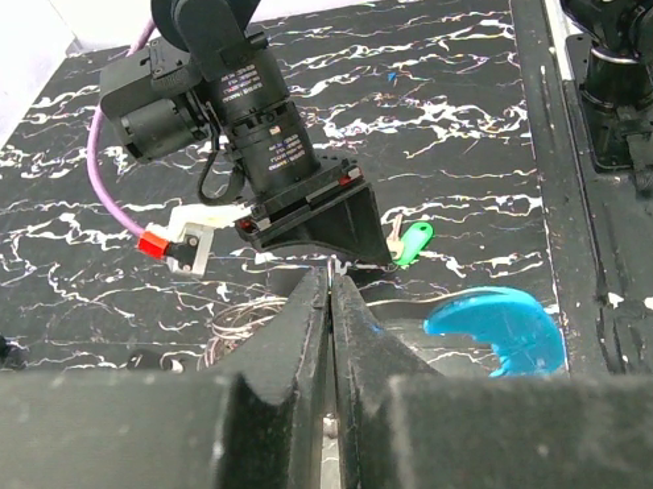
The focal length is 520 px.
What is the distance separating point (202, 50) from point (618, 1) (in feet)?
1.026

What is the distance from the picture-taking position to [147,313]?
49.3 centimetres

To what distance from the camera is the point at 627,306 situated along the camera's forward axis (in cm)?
38.3

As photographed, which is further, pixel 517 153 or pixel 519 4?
pixel 519 4

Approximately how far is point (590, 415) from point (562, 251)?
0.431 metres

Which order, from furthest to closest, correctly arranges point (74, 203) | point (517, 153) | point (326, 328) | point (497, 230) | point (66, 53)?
point (66, 53)
point (74, 203)
point (517, 153)
point (497, 230)
point (326, 328)

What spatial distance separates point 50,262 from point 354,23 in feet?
1.584

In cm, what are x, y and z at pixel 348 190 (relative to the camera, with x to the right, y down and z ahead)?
(1.7, -4.1, 38.5)

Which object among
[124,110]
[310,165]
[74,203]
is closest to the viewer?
[124,110]

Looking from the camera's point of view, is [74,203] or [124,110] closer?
[124,110]

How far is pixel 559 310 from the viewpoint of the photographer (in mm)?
394

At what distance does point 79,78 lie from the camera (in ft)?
2.615

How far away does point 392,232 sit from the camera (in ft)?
1.545

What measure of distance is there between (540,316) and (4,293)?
575 mm

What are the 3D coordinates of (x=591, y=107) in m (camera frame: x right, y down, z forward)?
(0.255, -0.132, 0.484)

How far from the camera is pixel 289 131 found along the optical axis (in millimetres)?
363

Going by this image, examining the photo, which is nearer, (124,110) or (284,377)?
(284,377)

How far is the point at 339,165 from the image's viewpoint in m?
0.376

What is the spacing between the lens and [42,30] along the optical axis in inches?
32.20

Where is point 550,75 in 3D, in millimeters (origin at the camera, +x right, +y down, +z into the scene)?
(242, -182, 543)

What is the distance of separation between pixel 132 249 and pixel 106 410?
547 millimetres

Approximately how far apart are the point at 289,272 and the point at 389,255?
0.099 meters

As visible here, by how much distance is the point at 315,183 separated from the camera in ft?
1.217
